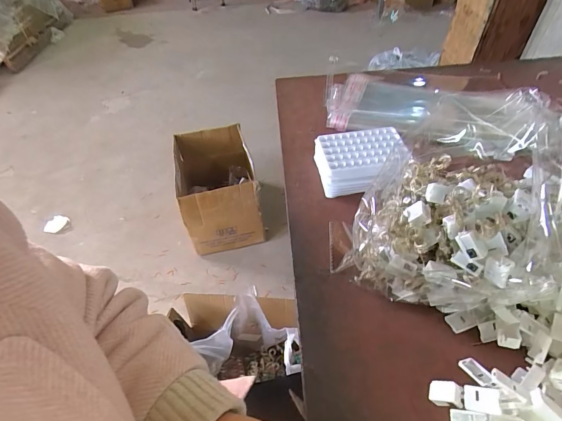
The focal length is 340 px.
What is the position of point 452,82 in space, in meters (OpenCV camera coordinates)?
(0.359, -0.269, 0.706)

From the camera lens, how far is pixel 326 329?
1.189ft

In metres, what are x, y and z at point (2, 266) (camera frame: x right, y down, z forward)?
(-0.160, 0.032, 0.194)

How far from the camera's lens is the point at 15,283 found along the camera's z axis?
0.645 ft

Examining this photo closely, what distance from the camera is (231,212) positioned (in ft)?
3.775

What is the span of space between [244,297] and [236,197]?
39.7cm

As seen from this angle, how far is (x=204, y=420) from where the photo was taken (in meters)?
0.248

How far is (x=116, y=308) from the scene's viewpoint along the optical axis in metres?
0.328

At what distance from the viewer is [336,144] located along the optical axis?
1.705 feet

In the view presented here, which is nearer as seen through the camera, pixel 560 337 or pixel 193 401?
pixel 193 401

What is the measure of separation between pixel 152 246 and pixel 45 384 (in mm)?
1236

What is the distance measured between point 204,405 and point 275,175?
1.361 meters

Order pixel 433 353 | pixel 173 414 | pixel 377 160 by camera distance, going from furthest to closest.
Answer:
pixel 377 160 > pixel 433 353 > pixel 173 414

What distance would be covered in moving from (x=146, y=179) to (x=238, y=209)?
672 millimetres

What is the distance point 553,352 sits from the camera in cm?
31.9

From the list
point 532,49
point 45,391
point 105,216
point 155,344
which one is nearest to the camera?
point 45,391

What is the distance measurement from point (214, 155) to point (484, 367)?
1277 mm

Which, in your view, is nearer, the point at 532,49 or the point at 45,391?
the point at 45,391

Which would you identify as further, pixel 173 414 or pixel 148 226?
pixel 148 226

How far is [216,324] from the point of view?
831 millimetres

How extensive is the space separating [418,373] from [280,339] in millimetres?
544

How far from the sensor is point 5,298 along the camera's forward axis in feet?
0.630

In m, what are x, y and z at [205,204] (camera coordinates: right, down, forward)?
(-0.253, -0.020, 1.134)
